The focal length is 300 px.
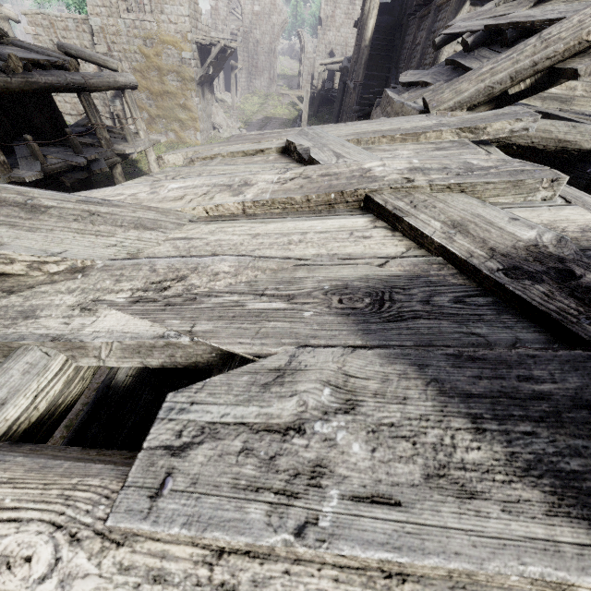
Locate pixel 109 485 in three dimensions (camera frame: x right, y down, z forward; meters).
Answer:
(-0.43, 0.43, 0.68)

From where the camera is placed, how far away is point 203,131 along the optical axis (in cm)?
2280

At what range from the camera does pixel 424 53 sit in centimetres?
1138

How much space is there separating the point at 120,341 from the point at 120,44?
26.2 meters

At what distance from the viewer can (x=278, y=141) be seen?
3205mm

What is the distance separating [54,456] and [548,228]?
1886 millimetres

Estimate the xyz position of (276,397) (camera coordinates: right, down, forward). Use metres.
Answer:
(-0.05, 0.27, 0.77)

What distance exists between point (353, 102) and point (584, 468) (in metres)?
17.5

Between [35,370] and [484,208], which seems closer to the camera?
[35,370]

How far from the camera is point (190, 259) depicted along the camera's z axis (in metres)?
1.36

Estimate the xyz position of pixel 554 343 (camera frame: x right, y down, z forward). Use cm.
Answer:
(74, 14, 84)

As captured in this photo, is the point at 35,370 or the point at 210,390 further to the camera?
the point at 35,370

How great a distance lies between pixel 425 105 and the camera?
410 centimetres

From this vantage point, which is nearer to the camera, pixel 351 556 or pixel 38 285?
pixel 351 556

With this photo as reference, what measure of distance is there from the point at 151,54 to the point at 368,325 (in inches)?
1015

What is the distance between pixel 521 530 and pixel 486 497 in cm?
6

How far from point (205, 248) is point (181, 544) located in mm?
1187

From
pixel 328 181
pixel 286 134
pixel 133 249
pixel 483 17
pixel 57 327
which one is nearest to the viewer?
pixel 57 327

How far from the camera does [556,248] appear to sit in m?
1.12

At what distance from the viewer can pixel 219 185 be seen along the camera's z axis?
1.99m

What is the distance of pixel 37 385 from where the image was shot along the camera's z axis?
103 cm

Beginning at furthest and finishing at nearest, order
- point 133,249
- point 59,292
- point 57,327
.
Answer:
1. point 133,249
2. point 59,292
3. point 57,327

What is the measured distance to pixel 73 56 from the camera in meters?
11.8
